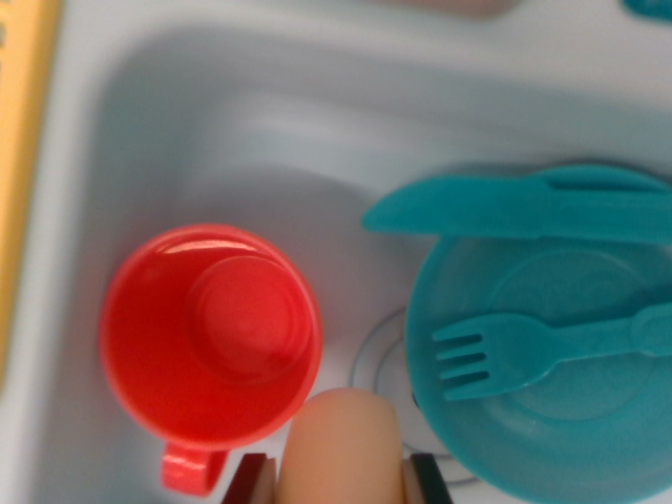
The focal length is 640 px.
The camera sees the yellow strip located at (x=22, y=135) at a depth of 14.3cm.
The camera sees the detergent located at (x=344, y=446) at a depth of 14.4cm.
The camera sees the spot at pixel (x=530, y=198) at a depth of 18.4cm.
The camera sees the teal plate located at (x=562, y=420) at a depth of 19.3cm.
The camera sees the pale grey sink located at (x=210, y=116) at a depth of 19.0cm.
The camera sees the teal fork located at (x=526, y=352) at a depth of 19.1cm.
